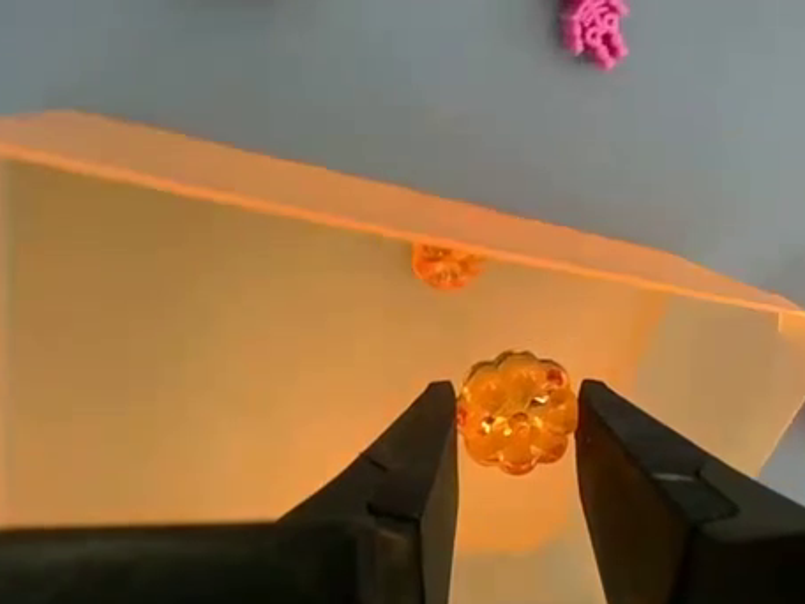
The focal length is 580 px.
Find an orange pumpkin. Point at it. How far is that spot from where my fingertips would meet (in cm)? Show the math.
Where the fingertips would meet: at (521, 414), depth: about 10.9 cm
Orange pumpkin: at (518, 410), depth: about 10.0 cm
Forward = object depth - fingertip depth = 10.0 - 10.9 = -0.9 cm
Right of the fingertips: about -0.2 cm
Down from the fingertips: about -0.2 cm
Straight-line distance = sqrt(forward^2 + right^2 + down^2) = sqrt((-0.9)^2 + (-0.2)^2 + (-0.2)^2) = 0.9 cm
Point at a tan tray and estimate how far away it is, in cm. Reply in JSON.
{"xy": [168, 336], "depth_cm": 18.1}
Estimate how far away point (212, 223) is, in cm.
17.0
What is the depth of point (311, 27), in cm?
15.5
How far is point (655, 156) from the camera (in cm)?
21.0
